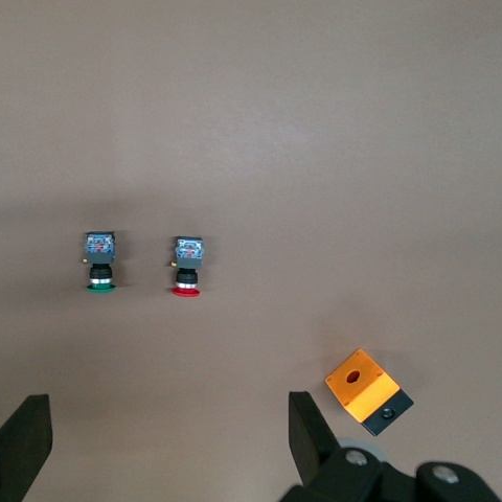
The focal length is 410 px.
**Question:** Is the robot's tool lined up with the green button at pixel (100, 263), allowing 4.6 cm of error? Return a boolean.
**Answer:** False

**Question:** The orange cube at pixel (366, 388) — how far ahead of the fingertips along the approach axis?
**Answer:** Around 34.6 cm.

**Question:** Distance and direction, both horizontal and vertical, from the gripper's aim to the red button at pixel (187, 265)?
**Answer:** Right by 0.2 cm, up by 0.1 cm.

**Question:** From the wrist camera view, is the orange cube at pixel (366, 388) on the gripper's left side? Return a boolean.
**Answer:** False

**Question:** How far does the hand have to reach forward to get level with the red button at pixel (187, 265)?
**Answer:** Around 36.9 cm.

